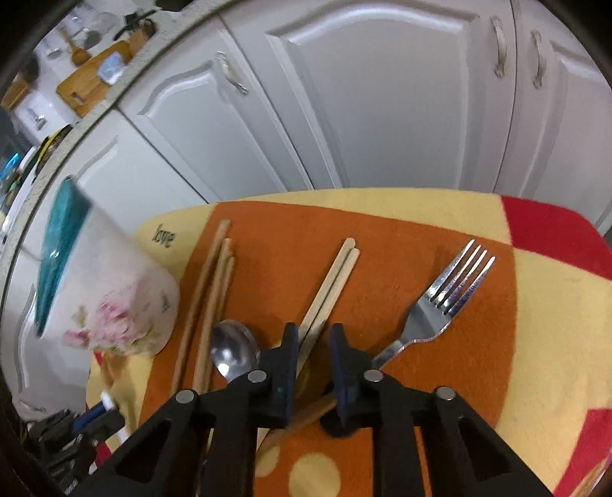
<question>camera to the surface at (405, 293) distance pls
Use centimeters. Format: JSON</question>
<answer>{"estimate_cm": 12.3}</answer>
<question>Compute the depth of the surface at (248, 328) in camera coordinates. Use centimeters. Format: JSON</question>
<answer>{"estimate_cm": 14.9}</answer>
<question>depth from camera for the surface at (319, 118)
Use centimeters. Format: JSON</question>
<answer>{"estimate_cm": 38.0}</answer>
<question>Work out which of the surface at (370, 390) and the surface at (215, 239) is closer to the camera. Format: JSON</question>
<answer>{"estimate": "surface at (370, 390)"}</answer>
<question>How far is it from the surface at (248, 328) over to the surface at (370, 390)? Use centimeters. Format: JSON</question>
<answer>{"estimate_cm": 9.8}</answer>
<question>Give the depth of the surface at (298, 455) relative to the camera. Use centimeters. Format: JSON</question>
<answer>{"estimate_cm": 10.3}</answer>
<question>What's the camera depth reading for the surface at (453, 366)? Use centimeters. Format: JSON</question>
<answer>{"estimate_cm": 9.7}</answer>
